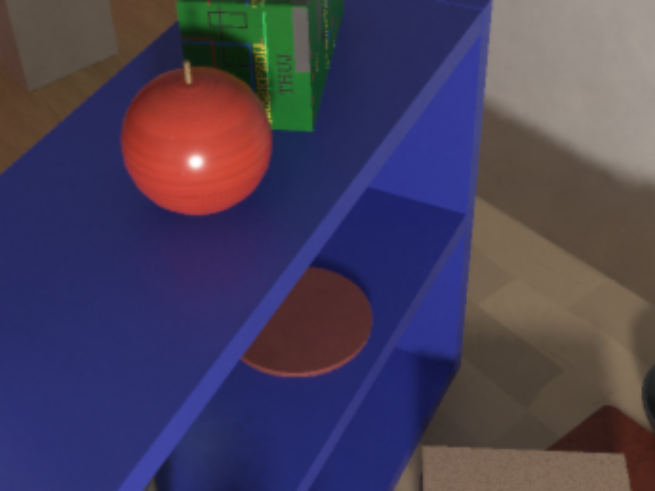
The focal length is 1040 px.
* **farther one between the spot at pixel (21, 238) and the spot at pixel (484, 40):** the spot at pixel (484, 40)
* **the box at pixel (269, 0) camera depth:** 49.2 centimetres
* **the spot at pixel (286, 73) depth estimate:** 51.2 centimetres
* **lens-to-spot at pixel (530, 254) distance:** 95.1 centimetres
* **the spot at pixel (33, 375) depth (from camera):** 41.5 centimetres
* **spatial distance the box at pixel (269, 0) to the spot at pixel (286, 73):** 3.8 centimetres
* **camera-to-spot at pixel (82, 419) distance:** 39.7 centimetres
